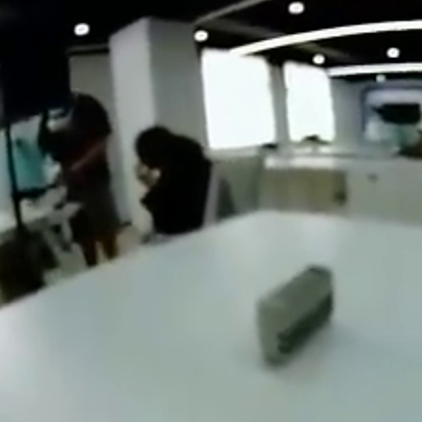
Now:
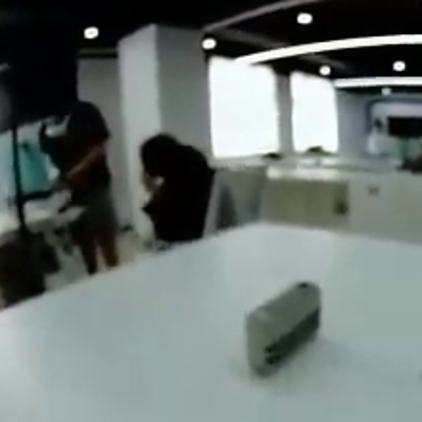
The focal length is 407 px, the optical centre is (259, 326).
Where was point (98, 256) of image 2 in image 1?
[98, 250]
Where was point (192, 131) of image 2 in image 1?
[187, 123]
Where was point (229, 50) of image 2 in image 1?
[221, 42]
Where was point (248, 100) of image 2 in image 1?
[242, 91]
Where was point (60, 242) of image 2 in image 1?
[57, 239]
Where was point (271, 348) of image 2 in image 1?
[283, 336]
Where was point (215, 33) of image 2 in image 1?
[207, 25]
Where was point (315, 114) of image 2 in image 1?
[310, 103]
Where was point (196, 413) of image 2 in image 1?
[208, 408]
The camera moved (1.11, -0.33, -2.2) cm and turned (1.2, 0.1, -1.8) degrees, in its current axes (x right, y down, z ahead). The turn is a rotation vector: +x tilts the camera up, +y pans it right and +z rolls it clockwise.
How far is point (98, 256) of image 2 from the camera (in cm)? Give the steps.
In image 1: (98, 250)
Lens distortion: too large to triangulate
Depth by eye ~ 258.4 cm
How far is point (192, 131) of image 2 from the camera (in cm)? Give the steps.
In image 1: (187, 123)
Lens distortion: too large to triangulate
Depth by eye ~ 397.0 cm
